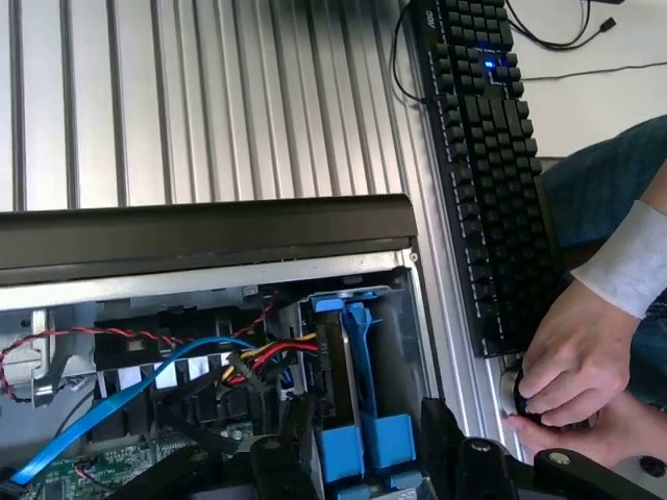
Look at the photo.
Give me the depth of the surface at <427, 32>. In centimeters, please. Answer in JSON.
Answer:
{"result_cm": 47.4}
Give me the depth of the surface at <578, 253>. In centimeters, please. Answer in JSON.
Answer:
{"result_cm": 46.1}
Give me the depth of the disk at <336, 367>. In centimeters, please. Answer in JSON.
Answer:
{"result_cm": 23.5}
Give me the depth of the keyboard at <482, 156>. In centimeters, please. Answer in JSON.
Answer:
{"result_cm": 44.8}
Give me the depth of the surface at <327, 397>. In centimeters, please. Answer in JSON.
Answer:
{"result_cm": 23.1}
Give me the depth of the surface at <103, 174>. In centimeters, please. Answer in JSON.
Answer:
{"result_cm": 36.5}
